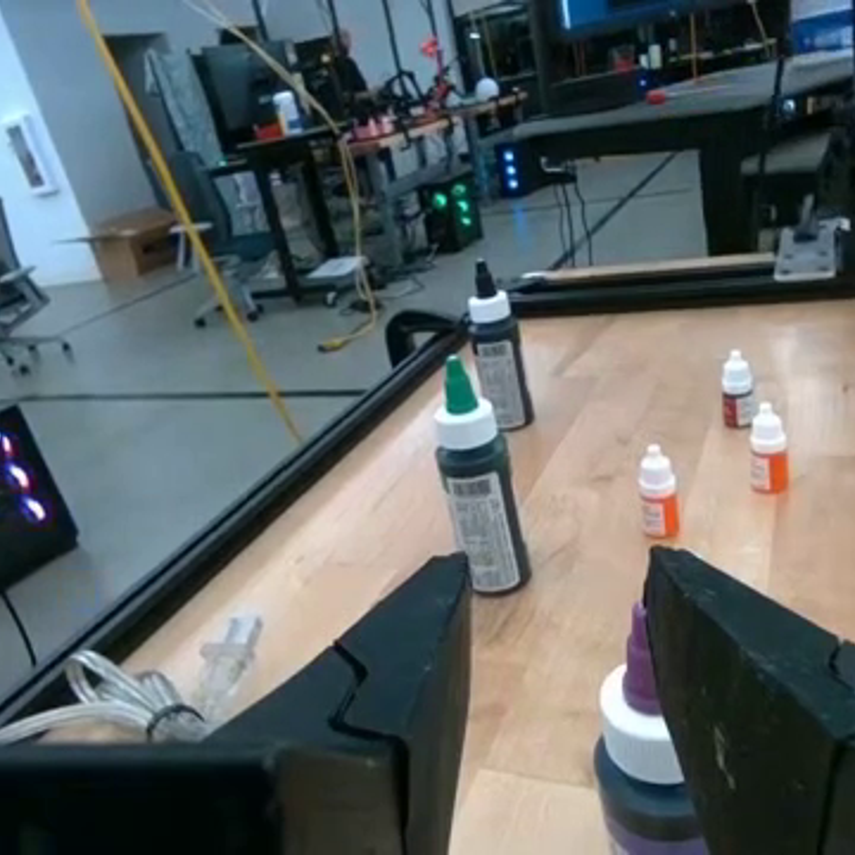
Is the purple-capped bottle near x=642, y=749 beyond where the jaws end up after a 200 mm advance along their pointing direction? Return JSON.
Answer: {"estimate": false}
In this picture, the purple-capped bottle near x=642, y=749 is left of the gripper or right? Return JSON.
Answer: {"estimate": "right"}
